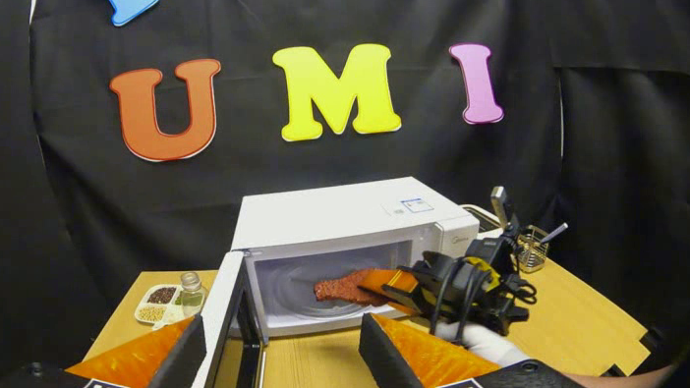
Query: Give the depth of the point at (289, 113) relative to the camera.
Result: Approximately 78.0 centimeters.
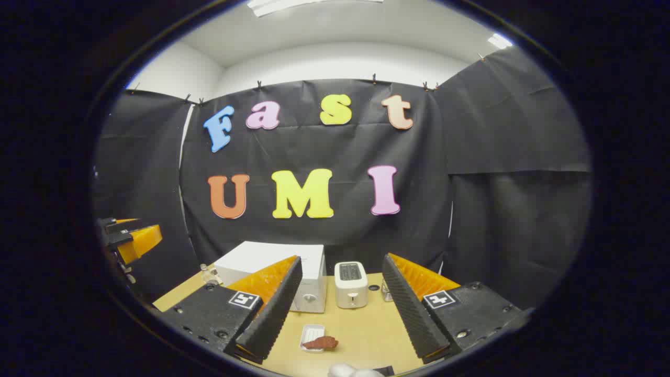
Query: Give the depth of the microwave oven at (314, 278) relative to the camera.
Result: Approximately 46.1 centimeters.
